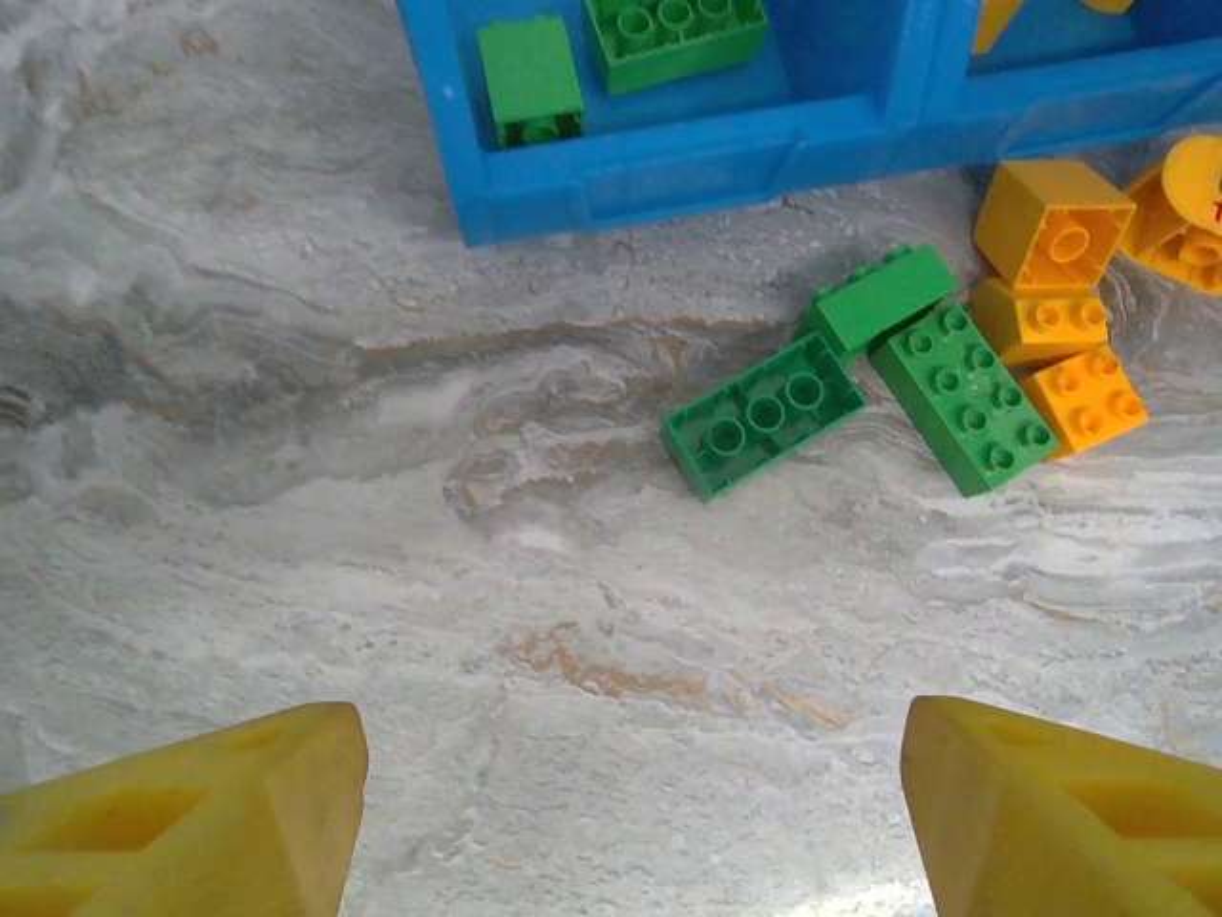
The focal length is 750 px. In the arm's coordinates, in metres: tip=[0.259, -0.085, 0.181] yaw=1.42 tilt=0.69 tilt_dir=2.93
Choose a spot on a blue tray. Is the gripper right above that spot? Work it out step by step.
Blue tray: at (860, 90)
Going straight down, the gripper lands at: (607, 679)
Offset right in the image ≈ 0.083 m
Offset up in the image ≈ 0.193 m
Image right, in the arm's axes = (cos(yaw), sin(yaw)) = (cos(1.42), sin(1.42)) = (0.150, 0.989)
Image up, in the arm's axes = (-sin(yaw), cos(yaw)) = (-0.989, 0.150)
Move = offset right × image right + offset up × image up = 0.083 × (0.150, 0.989) + 0.193 × (-0.989, 0.150) = (-0.178, 0.111) m
Goal = tip + move = (0.259, -0.085) + (-0.178, 0.111) = (0.081, 0.026) m
Length of the move = √((-0.178)² + 0.111²) = 0.210 m
Lined up (within 0.02 m)? 0.210 ≥ 0.02, so no
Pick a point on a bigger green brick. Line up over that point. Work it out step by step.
Bigger green brick: at (722, 438)
Going straight down, the gripper lands at: (607, 679)
Offset right in the image ≈ 0.039 m
Offset up in the image ≈ 0.081 m
Image right, in the arm's axes = (cos(yaw), sin(yaw)) = (cos(1.42), sin(1.42)) = (0.150, 0.989)
Image up, in the arm's axes = (-sin(yaw), cos(yaw)) = (-0.989, 0.150)
Move = offset right × image right + offset up × image up = 0.039 × (0.150, 0.989) + 0.081 × (-0.989, 0.150) = (-0.074, 0.051) m
Goal = tip + move = (0.259, -0.085) + (-0.074, 0.051) = (0.185, -0.034) m
Length of the move = √((-0.074)² + 0.051²) = 0.090 m
Lined up before moving (within 0.02 m)? 0.090 ≥ 0.02, so no
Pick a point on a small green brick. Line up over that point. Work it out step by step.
Small green brick: at (881, 297)
Going straight down, the gripper lands at: (607, 679)
Offset right in the image ≈ 0.091 m
Offset up in the image ≈ 0.126 m
Image right, in the arm's axes = (cos(yaw), sin(yaw)) = (cos(1.42), sin(1.42)) = (0.150, 0.989)
Image up, in the arm's axes = (-sin(yaw), cos(yaw)) = (-0.989, 0.150)
Move = offset right × image right + offset up × image up = 0.091 × (0.150, 0.989) + 0.126 × (-0.989, 0.150) = (-0.111, 0.109) m
Goal = tip + move = (0.259, -0.085) + (-0.111, 0.109) = (0.148, 0.024) m
Length of the move = √((-0.111)² + 0.109²) = 0.156 m
Lined up before moving (within 0.02 m)? 0.156 ≥ 0.02, so no
